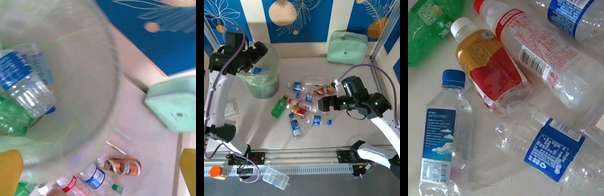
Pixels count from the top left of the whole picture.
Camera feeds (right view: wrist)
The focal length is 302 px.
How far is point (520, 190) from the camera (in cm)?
36.4
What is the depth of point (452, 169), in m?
0.353
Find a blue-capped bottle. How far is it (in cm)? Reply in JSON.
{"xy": [562, 155], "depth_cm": 29.5}
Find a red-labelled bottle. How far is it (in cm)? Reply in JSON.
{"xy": [490, 63], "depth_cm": 34.5}
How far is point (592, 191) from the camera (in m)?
0.292
